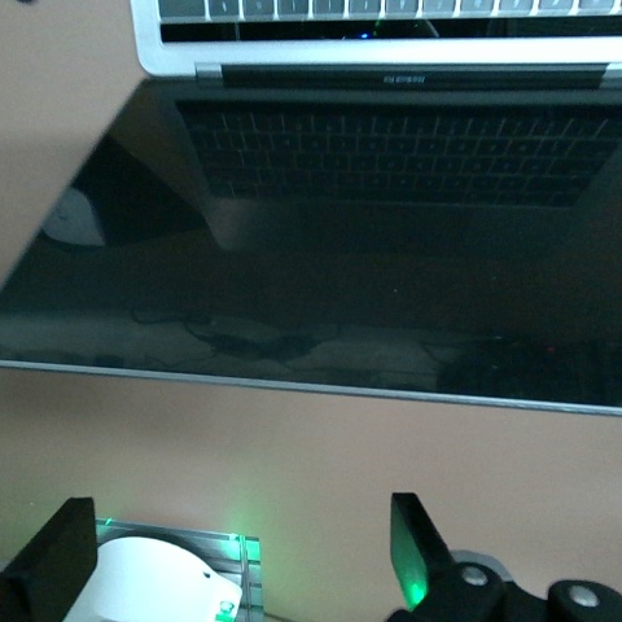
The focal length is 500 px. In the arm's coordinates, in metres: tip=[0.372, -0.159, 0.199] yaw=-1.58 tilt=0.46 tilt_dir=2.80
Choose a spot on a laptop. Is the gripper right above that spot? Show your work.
Laptop: at (309, 210)
Where the gripper would land: (308, 257)
Gap right in the image ≈ 0.011 m
Gap up in the image ≈ 0.072 m
Image right, in the arm's axes = (cos(yaw), sin(yaw)) = (cos(-1.58), sin(-1.58)) = (-0.009, -1.000)
Image up, in the arm's axes = (-sin(yaw), cos(yaw)) = (1.000, -0.009)
Move = gap right * image right + gap up * image up = 0.011 * (-0.009, -1.000) + 0.072 * (1.000, -0.009) = (0.072, -0.012) m
Goal = tip + move = (0.372, -0.159) + (0.072, -0.012) = (0.444, -0.171) m
Distance to move = sqrt(0.072^2 + (-0.012)^2) = 0.073 m
Lined up (within 0.02 m)? 0.073 >= 0.02, so no
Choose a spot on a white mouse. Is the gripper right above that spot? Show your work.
White mouse: at (145, 579)
Where the gripper would land: (308, 257)
Gap right in the image ≈ -0.149 m
Gap up in the image ≈ -0.318 m
Image right, in the arm's axes = (cos(yaw), sin(yaw)) = (cos(-1.58), sin(-1.58)) = (-0.009, -1.000)
Image up, in the arm's axes = (-sin(yaw), cos(yaw)) = (1.000, -0.009)
Move = gap right * image right + gap up * image up = -0.149 * (-0.009, -1.000) + (-0.318) * (1.000, -0.009) = (-0.317, 0.152) m
Goal = tip + move = (0.372, -0.159) + (-0.317, 0.152) = (0.055, -0.007) m
Distance to move = sqrt((-0.317)^2 + 0.152^2) = 0.352 m
Lined up (within 0.02 m)? 0.352 >= 0.02, so no
